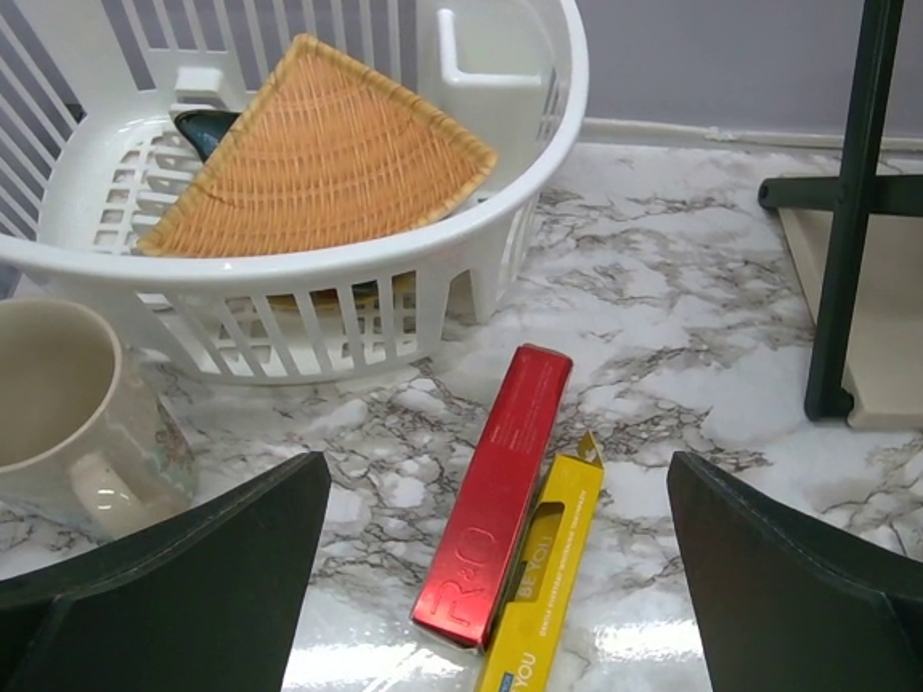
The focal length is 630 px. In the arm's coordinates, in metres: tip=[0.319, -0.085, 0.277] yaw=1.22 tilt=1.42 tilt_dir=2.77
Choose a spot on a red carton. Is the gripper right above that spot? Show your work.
Red carton: at (458, 604)
Spot straight below the gripper: (462, 632)
Offset right in the image ≈ -0.003 m
Offset up in the image ≈ 0.014 m
Image right, in the arm's axes = (cos(yaw), sin(yaw)) = (cos(1.22), sin(1.22)) = (0.344, 0.939)
Image up, in the arm's axes = (-sin(yaw), cos(yaw)) = (-0.939, 0.344)
Move = offset right × image right + offset up × image up = -0.003 × (0.344, 0.939) + 0.014 × (-0.939, 0.344) = (-0.014, 0.002) m
Target = tip + move = (0.319, -0.085) + (-0.014, 0.002) = (0.305, -0.083) m
Length of the move = √((-0.014)² + 0.002²) = 0.014 m
Lined up (within 0.02 m)? 0.014 < 0.02, so yes
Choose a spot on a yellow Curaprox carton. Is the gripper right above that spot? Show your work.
Yellow Curaprox carton: at (511, 681)
Spot straight below the gripper: (462, 632)
Offset right in the image ≈ 0.027 m
Offset up in the image ≈ -0.023 m
Image right, in the arm's axes = (cos(yaw), sin(yaw)) = (cos(1.22), sin(1.22)) = (0.344, 0.939)
Image up, in the arm's axes = (-sin(yaw), cos(yaw)) = (-0.939, 0.344)
Move = offset right × image right + offset up × image up = 0.027 × (0.344, 0.939) + (-0.023) × (-0.939, 0.344) = (0.031, 0.017) m
Target = tip + move = (0.319, -0.085) + (0.031, 0.017) = (0.350, -0.068) m
Length of the move = √(0.031² + 0.017²) = 0.035 m
Lined up (within 0.02 m)? 0.035 ≥ 0.02, so no
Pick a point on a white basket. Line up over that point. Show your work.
White basket: at (501, 60)
Spot straight below the gripper: (462, 632)
Offset right in the image ≈ 0.011 m
Offset up in the image ≈ 0.415 m
Image right, in the arm's axes = (cos(yaw), sin(yaw)) = (cos(1.22), sin(1.22)) = (0.344, 0.939)
Image up, in the arm's axes = (-sin(yaw), cos(yaw)) = (-0.939, 0.344)
Move = offset right × image right + offset up × image up = 0.011 × (0.344, 0.939) + 0.415 × (-0.939, 0.344) = (-0.386, 0.153) m
Target = tip + move = (0.319, -0.085) + (-0.386, 0.153) = (-0.067, 0.068) m
Length of the move = √((-0.386)² + 0.153²) = 0.415 m
Lined up before moving (within 0.02 m)? 0.415 ≥ 0.02, so no
